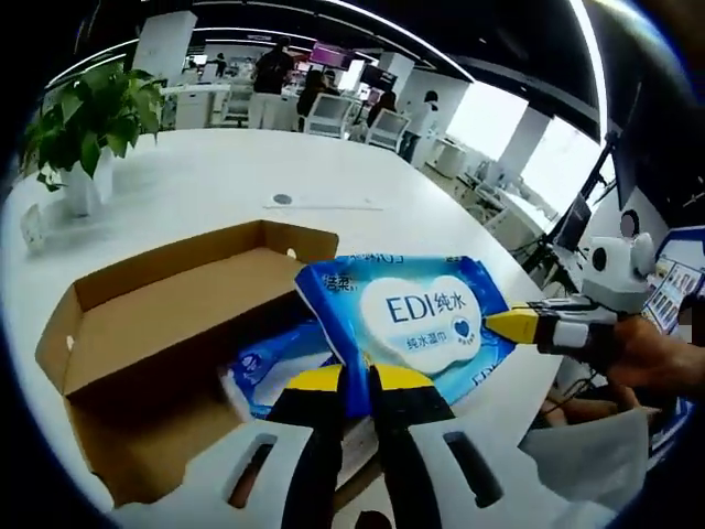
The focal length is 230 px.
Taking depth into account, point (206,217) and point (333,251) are 10.8 inches apart.
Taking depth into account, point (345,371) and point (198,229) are 13.6 inches apart.
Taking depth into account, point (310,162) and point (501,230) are 91.8 inches apart.
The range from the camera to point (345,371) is 4.2 inches.
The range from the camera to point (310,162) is 25.4 inches.
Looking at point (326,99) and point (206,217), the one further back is point (326,99).
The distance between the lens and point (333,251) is 8.8 inches.
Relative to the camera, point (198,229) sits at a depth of 12.2 inches.
